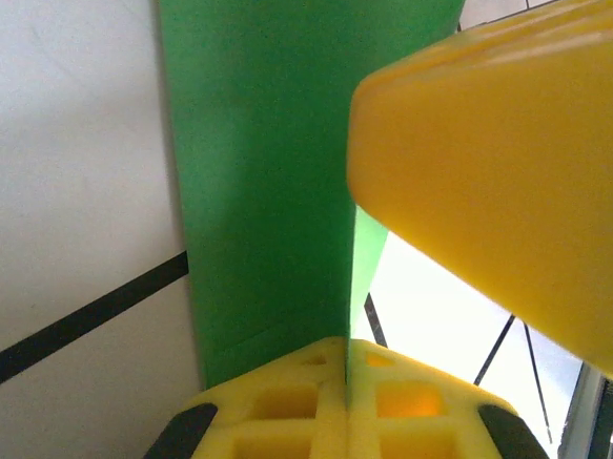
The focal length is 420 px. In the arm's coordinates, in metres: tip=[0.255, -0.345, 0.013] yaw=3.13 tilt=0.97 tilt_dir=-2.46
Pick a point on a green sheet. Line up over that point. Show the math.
Green sheet: pixel (271, 36)
Going straight down, the gripper lands at: (323, 356)
Error right in the image ≈ -0.018 m
Error up in the image ≈ 0.072 m
Image right, in the arm's axes = (cos(yaw), sin(yaw)) = (cos(3.13), sin(3.13)) = (-1.000, 0.012)
Image up, in the arm's axes = (-sin(yaw), cos(yaw)) = (-0.012, -1.000)
Move = error right × image right + error up × image up = -0.018 × (-1.000, 0.012) + 0.072 × (-0.012, -1.000) = (0.017, -0.072) m
New position = tip + move = (0.255, -0.345) + (0.017, -0.072) = (0.272, -0.417) m
Length of the move = √(0.017² + (-0.072)²) = 0.074 m
Lined up to begin with (within 0.02 m)? 0.074 ≥ 0.02, so no
